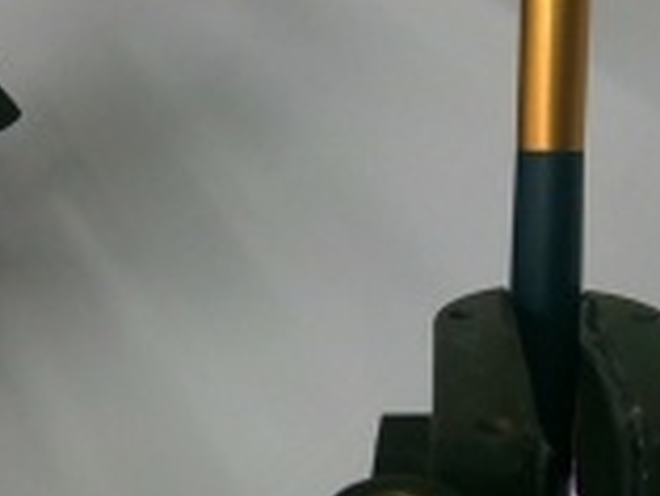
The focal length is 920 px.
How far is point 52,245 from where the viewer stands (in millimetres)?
348

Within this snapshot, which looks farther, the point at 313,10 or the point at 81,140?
the point at 81,140

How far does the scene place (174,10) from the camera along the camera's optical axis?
366 millimetres

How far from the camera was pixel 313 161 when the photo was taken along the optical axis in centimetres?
29.1

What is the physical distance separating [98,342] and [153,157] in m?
0.069

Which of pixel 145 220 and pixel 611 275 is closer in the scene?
pixel 611 275

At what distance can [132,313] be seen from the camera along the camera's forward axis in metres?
0.309

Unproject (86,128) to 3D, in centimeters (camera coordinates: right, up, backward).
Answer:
(-9.0, 4.4, -36.6)

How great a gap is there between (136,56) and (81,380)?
12.9cm

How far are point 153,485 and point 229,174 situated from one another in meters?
0.102

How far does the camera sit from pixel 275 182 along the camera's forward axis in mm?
297

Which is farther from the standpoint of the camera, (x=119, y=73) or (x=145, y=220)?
(x=119, y=73)

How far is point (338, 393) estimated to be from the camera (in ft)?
0.817

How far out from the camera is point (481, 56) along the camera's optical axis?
27.0cm

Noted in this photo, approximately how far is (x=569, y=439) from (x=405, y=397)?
15.2 cm

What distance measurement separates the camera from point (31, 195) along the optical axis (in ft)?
1.208

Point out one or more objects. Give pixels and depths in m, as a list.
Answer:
- dark handle (548,258): 0.080 m

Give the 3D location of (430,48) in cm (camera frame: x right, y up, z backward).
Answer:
(3.2, 6.1, -28.3)
